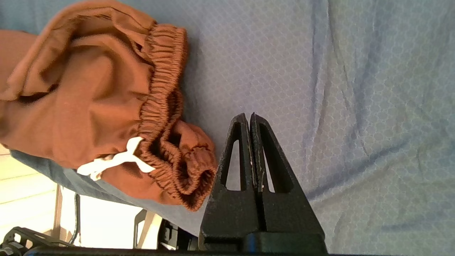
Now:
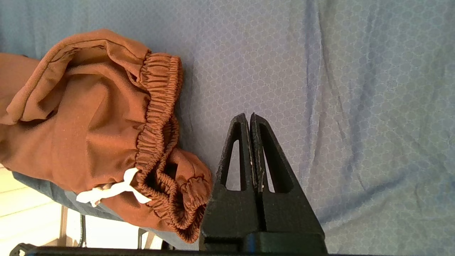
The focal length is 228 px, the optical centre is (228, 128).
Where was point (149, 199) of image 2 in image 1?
[152, 168]
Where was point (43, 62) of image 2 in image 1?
[47, 29]
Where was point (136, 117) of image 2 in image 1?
[140, 88]
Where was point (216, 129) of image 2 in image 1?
[220, 102]
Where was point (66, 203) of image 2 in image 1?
[64, 183]
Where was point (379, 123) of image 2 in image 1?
[383, 90]
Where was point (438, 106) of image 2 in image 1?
[442, 71]
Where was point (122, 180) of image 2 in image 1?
[125, 149]
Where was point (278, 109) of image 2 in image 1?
[283, 79]
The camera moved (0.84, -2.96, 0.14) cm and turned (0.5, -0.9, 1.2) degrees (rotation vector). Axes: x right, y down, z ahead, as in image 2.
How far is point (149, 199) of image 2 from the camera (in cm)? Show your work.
Same point in image 1: (152, 168)
Lens distortion: small
With the camera's turn undone = (152, 168) rotated by (-0.5, 0.9, -1.2) degrees = (157, 171)
Shift in y = 171 − 199 = -28 px
Pixels from centre = 171 − 128 = 43 px
Depth = (focal length × move down − pixels from centre × move ahead) ÷ shift = (228 × (-2.96) − 43 × 0.14) ÷ (-28) = (-674.88 − 6.02) ÷ (-28) = -680.9 ÷ (-28) = 24.3 cm
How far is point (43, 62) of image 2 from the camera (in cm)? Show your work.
Same point in image 1: (47, 29)
Lens distortion: small
With the camera's turn undone = (47, 29) rotated by (-0.5, 0.9, -1.2) degrees = (51, 36)
Shift in y = 36 − 62 = -26 px
Pixels from centre = 36 − 128 = -92 px
Depth = (focal length × move down − pixels from centre × move ahead) ÷ shift = (228 × (-2.96) − (-92) × 0.14) ÷ (-26) = (-674.88 − (-12.88)) ÷ (-26) = -662 ÷ (-26) = 25.5 cm
